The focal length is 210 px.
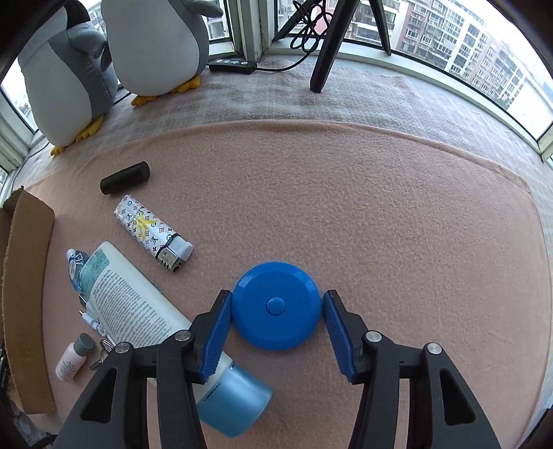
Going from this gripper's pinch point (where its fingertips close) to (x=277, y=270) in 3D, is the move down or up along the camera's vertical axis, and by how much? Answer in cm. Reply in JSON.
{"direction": "up", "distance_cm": 2.0}

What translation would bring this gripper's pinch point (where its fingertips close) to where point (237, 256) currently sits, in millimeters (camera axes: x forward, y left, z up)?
(4, 27, 26)

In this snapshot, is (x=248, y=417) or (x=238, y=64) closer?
(x=248, y=417)

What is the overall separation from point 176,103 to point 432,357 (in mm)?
305

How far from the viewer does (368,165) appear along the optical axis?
0.155 metres

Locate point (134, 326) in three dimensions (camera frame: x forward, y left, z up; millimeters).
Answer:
(87, 75, -46)

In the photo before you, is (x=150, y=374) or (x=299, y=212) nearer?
(x=150, y=374)

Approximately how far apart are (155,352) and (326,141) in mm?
184

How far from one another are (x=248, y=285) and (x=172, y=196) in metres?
0.095

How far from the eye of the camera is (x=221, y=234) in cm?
13.8

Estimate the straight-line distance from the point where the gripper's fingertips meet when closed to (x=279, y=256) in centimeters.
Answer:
2.6

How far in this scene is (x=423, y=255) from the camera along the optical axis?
131 mm

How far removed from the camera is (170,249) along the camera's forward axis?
125 millimetres

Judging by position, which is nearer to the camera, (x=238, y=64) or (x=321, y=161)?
(x=321, y=161)

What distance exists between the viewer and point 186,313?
0.122m

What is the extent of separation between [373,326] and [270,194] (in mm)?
113

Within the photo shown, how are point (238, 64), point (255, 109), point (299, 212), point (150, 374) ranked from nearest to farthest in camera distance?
1. point (150, 374)
2. point (299, 212)
3. point (255, 109)
4. point (238, 64)

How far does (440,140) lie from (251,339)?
271 mm

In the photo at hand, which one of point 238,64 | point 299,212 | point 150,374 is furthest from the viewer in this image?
point 238,64

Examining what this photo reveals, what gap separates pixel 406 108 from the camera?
189 millimetres

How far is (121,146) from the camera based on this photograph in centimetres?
17.3

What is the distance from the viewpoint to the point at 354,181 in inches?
5.91

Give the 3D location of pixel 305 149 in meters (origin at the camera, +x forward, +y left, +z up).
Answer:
(0.160, -0.022, 0.073)

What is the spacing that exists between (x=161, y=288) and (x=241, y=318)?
63 mm

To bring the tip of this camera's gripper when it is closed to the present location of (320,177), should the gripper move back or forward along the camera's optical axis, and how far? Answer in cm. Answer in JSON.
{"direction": "forward", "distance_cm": 2.2}

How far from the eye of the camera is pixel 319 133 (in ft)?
0.546

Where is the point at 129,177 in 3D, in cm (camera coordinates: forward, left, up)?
(14.4, 12.6, 5.3)
